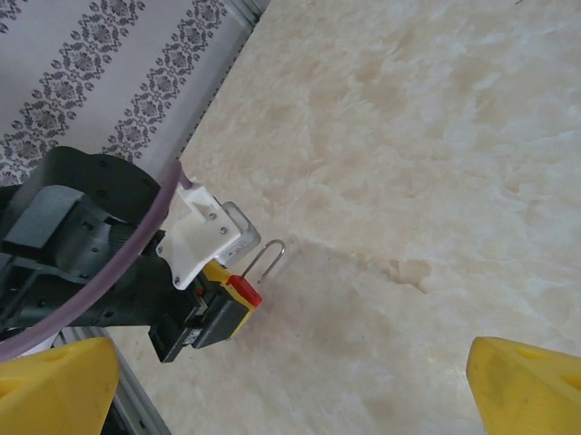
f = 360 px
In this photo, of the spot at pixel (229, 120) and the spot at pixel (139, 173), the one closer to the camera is the spot at pixel (139, 173).
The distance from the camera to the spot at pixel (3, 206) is 8.1 inches.
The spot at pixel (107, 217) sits 7.6 inches from the camera.
